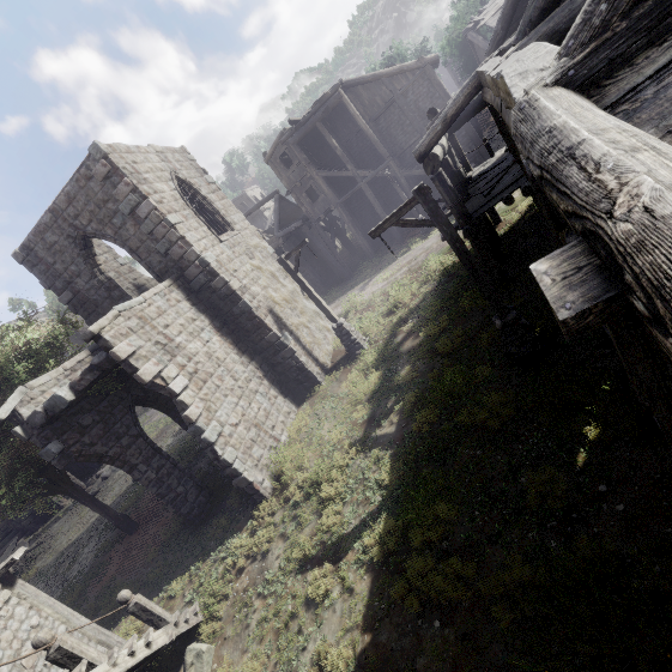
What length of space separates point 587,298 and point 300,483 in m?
11.3

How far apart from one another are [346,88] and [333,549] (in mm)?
28515

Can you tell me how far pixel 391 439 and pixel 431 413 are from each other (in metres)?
1.35

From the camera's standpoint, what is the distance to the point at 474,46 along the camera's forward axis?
2692 centimetres

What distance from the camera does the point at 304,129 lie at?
87.4 feet

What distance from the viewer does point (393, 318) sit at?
57.6 feet

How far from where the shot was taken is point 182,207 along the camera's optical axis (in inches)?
599

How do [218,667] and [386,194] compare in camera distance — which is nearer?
[218,667]

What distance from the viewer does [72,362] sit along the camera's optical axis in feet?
42.5

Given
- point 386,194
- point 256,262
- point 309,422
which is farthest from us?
point 386,194

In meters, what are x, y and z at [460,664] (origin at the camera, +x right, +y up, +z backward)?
(1.73, -4.54, -5.02)

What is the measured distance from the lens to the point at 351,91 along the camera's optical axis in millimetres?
27081

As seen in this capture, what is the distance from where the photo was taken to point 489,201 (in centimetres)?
1184

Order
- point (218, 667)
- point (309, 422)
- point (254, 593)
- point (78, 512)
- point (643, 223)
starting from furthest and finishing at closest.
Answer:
1. point (78, 512)
2. point (309, 422)
3. point (254, 593)
4. point (218, 667)
5. point (643, 223)

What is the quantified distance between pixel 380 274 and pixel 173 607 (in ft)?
63.7

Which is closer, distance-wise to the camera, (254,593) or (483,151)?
(254,593)

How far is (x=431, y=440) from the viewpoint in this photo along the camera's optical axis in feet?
30.2

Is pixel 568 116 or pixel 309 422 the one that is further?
pixel 309 422

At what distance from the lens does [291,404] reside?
1564 centimetres

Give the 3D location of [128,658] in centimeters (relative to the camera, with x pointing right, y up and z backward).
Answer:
(-375, -586, -686)

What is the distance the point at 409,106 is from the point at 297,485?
85.2ft

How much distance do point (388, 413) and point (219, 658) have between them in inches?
282

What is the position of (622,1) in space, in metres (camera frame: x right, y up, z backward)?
(1.54, 1.79, -2.08)
